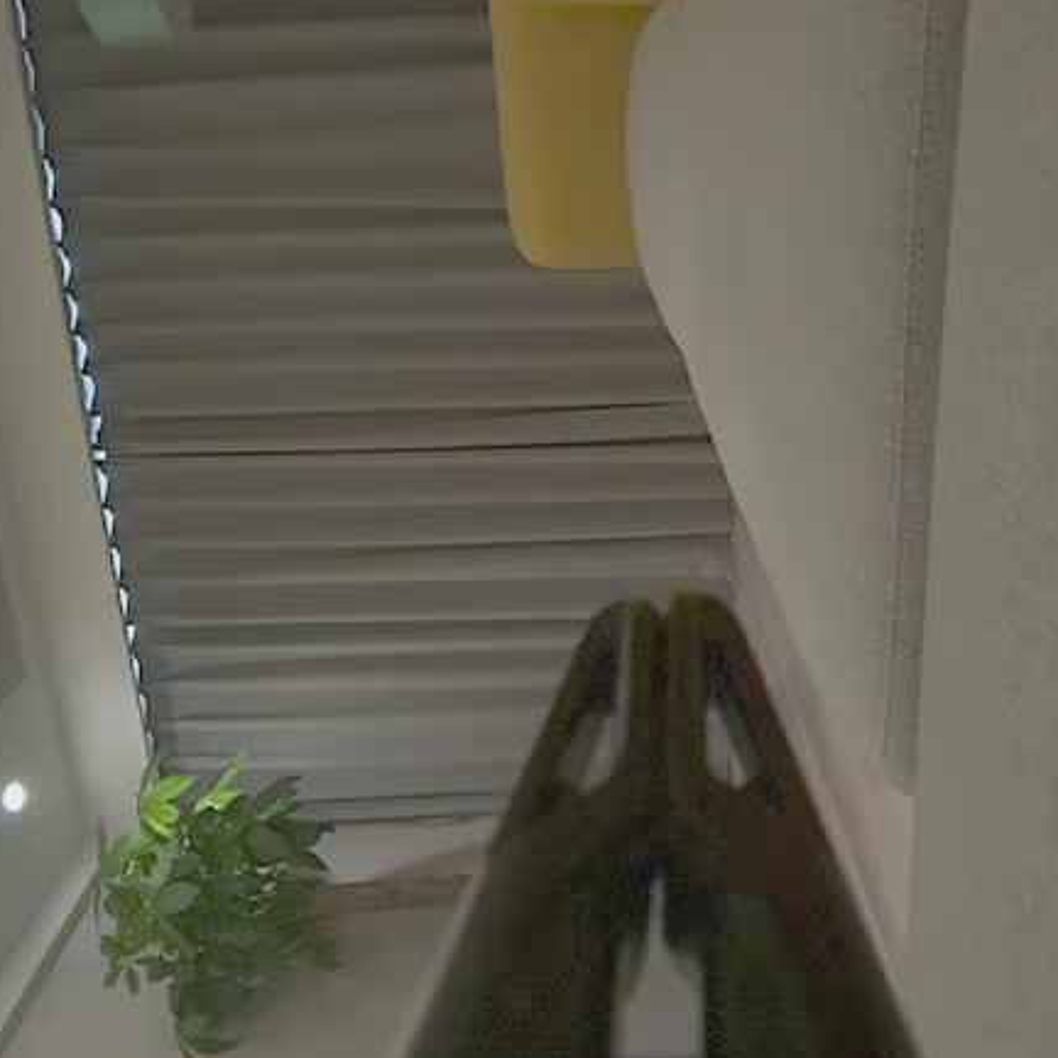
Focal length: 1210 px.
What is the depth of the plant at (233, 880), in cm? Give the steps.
True size ≈ 71.3 cm
Endpoints: (106, 983), (308, 820)
Size in pixels = √((308 − 106)² + (983 − 820)²) = 260 px
Distance from the camera = focal length × true size ÷ size in pixels = 1210 × 71.3 ÷ 260 = 331.8 cm
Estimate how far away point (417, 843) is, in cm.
416.0
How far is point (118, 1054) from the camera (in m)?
3.289
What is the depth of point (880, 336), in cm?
60.5
